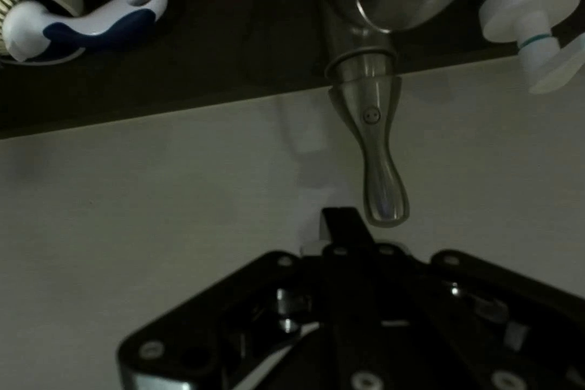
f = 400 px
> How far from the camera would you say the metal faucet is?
252 millimetres
